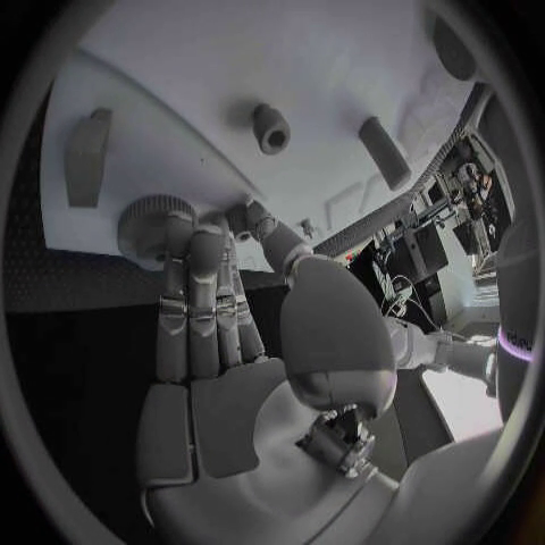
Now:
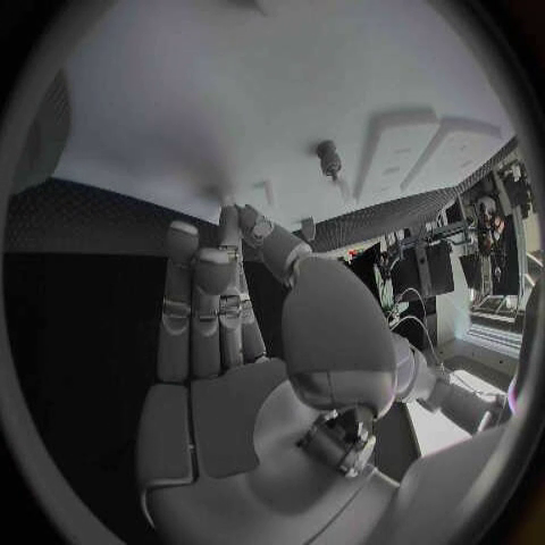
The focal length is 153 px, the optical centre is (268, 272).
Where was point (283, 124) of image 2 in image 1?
[282, 222]
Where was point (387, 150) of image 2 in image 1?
[338, 208]
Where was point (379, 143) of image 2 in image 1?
[332, 209]
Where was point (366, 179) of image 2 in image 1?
[332, 222]
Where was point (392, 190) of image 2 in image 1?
[355, 216]
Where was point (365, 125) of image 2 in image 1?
[322, 206]
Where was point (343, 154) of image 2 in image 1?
[314, 219]
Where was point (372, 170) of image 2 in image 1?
[334, 218]
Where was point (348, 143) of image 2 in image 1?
[315, 215]
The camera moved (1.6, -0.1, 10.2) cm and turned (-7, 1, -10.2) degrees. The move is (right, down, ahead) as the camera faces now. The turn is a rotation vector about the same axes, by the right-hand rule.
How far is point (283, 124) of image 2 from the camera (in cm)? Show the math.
Match in image 1: (282, 222)
Lens distortion: too large to triangulate
Depth ≈ 6.9 cm
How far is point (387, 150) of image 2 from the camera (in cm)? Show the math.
Match in image 1: (338, 208)
Lens distortion: too large to triangulate
Depth ≈ 8.1 cm
